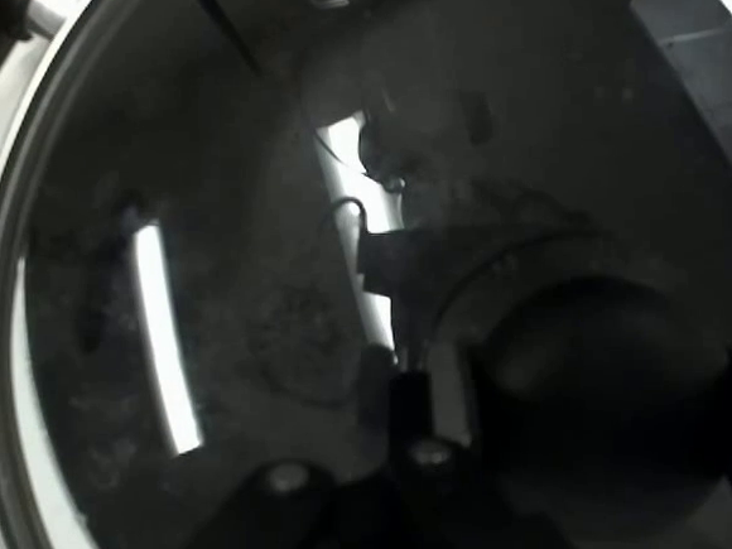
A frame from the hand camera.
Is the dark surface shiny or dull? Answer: It is shiny, with bright lights reflected in it.
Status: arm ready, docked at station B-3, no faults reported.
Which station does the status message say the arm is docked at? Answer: Station B-3
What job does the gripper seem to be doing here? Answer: It seems to be held close to a shiny dark surface, but the exact task isn't clear.
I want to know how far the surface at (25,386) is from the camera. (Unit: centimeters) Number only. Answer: 21.1
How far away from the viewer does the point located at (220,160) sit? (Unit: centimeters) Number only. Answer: 20.8
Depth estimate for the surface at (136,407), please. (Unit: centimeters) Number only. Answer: 21.2
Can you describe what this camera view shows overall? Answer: The view is filled mostly by a dark, glossy surface with a pale curved rim along the left side. Long bright lights and a dark silhouette, perhaps of the robot or gripper, are reflected in it. Dark gripper parts show at the bottom, and much of the picture is too dim to make out.
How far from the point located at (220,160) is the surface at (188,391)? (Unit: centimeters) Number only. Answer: 5.2
